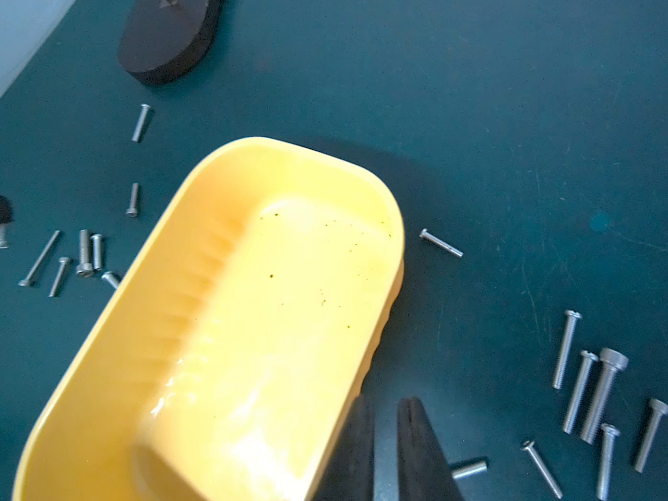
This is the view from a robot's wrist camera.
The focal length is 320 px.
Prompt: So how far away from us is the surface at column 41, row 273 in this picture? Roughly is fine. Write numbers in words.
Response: Thirty-six centimetres

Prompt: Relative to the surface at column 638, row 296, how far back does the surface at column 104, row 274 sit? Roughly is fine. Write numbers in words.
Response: Fifteen centimetres

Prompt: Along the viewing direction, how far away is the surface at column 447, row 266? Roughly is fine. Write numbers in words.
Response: Twenty-two centimetres

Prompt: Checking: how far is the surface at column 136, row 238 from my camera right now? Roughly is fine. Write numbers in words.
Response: Thirty-three centimetres

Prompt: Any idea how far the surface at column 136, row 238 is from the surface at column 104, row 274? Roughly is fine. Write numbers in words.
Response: Four centimetres

